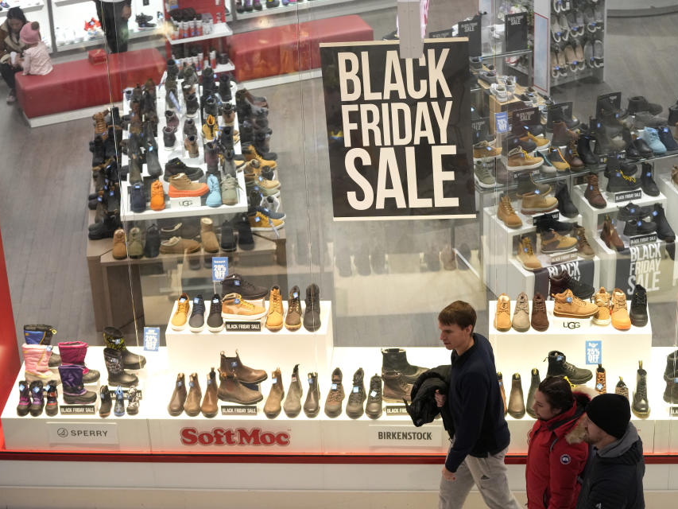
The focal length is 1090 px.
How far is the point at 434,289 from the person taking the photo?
604cm

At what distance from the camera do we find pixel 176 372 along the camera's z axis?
549 cm

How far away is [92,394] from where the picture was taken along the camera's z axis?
5395 mm

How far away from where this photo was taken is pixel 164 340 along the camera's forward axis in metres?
5.89

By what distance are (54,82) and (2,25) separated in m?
0.43

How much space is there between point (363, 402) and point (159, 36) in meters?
2.01

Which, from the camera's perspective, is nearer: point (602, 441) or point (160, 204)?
point (602, 441)

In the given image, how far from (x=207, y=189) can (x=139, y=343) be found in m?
0.98

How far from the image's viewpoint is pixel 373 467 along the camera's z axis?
5232mm

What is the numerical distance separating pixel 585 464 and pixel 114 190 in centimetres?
341

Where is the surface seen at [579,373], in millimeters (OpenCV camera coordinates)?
(1159, 574, 5256)

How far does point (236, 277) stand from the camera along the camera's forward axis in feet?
18.0

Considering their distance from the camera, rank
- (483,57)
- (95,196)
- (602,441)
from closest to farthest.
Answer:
(602,441)
(483,57)
(95,196)

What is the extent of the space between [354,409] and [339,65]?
5.31 ft

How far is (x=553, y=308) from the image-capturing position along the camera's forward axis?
5414 millimetres

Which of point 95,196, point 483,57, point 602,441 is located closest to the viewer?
point 602,441

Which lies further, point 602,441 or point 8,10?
point 8,10

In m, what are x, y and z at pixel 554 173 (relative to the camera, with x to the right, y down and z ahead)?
(1.18, -0.44, 5.95)

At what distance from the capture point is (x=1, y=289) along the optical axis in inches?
219

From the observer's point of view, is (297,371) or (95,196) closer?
(297,371)

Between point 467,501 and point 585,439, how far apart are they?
4.81 ft

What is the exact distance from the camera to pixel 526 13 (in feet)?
18.3

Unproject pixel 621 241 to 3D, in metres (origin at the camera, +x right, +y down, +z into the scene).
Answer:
(1.51, -0.07, 5.82)
